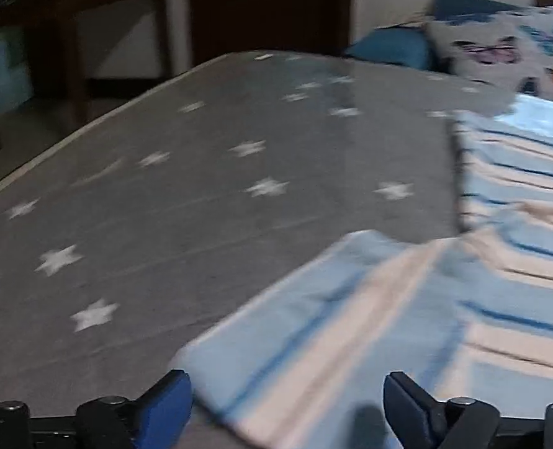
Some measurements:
Question: If you measured straight from the spot at pixel column 136, row 205 to the spot at pixel column 24, row 361 with a ruler, what would you get? Round it.
Answer: 6 inches

Question: checking depth order, the spot at pixel column 196, row 178 or the spot at pixel column 14, row 444 nearer the camera?
Answer: The spot at pixel column 14, row 444

Question: Determine whether the spot at pixel column 136, row 205 is positioned farther from the camera than the spot at pixel column 476, row 64. Reply YES or NO.
Answer: NO

Question: Can you tell how far the spot at pixel column 66, row 118 is from the camera? Round it.
Answer: 98 inches

Question: How much is the distance from the spot at pixel column 66, row 118 to the spot at pixel column 14, row 444? Round it.
Answer: 110 inches

Question: Not the pixel distance, the real one: how far is the spot at pixel column 65, row 185 from the spot at pixel column 476, row 64? Round it.
Answer: 55 inches

Question: Tell which is farther away: the spot at pixel column 65, row 185 or the spot at pixel column 24, row 361.
Answer: The spot at pixel column 65, row 185

